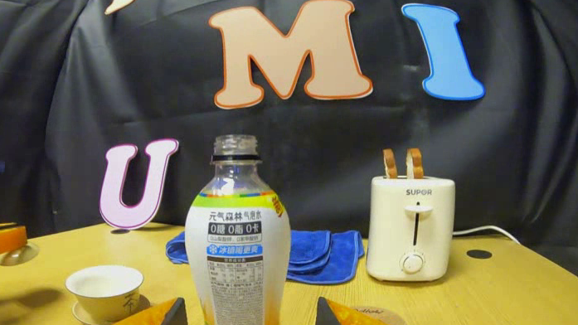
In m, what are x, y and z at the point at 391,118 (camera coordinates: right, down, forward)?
(0.233, -0.115, 0.570)

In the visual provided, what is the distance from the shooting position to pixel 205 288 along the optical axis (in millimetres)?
130

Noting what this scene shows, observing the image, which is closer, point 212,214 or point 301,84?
point 212,214

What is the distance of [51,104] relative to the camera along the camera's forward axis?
0.714 meters

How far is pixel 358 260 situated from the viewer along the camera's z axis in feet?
1.472

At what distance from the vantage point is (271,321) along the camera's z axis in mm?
140

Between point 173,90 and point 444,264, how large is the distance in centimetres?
77.0

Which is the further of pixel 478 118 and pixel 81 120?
pixel 81 120

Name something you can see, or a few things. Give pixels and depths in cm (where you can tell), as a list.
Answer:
- water bottle [238,273]
- lid [17,254]
- coaster [391,319]
- white toaster [411,228]: 33.7 cm
- folded blue towel [311,252]: 44.2 cm

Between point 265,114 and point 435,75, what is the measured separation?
1.389 ft

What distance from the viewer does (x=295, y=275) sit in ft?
1.231

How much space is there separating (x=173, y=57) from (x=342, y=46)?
46.2 centimetres

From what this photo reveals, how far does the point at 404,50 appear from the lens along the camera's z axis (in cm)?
53.9

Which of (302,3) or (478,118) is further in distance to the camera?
(302,3)

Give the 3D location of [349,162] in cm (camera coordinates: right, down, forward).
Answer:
(14.0, -0.3, 60.2)

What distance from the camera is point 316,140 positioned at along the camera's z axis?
60.9cm

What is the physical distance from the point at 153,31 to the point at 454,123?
88.8 cm

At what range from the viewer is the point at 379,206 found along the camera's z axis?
369 millimetres
